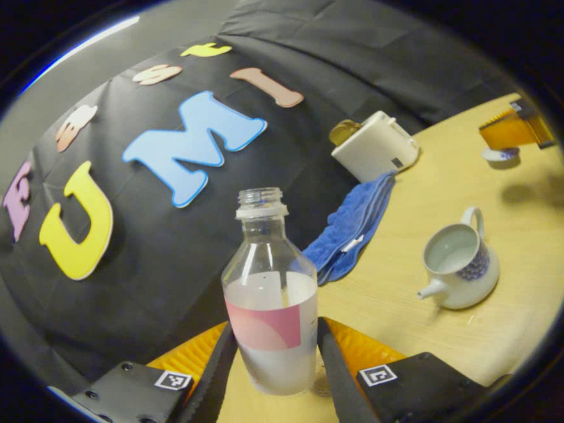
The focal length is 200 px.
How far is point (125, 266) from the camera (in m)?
0.438
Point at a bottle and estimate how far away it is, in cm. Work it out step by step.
Location: (270, 274)
Endpoints: (224, 291), (316, 291)
Size in pixels = 316 - 224 = 92 px
Actual size: about 5.3 cm
Depth = focal length * actual size / size in pixels = 200 * 5.3 / 92 = 11.5 cm
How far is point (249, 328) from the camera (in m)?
0.107
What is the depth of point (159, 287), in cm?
45.3
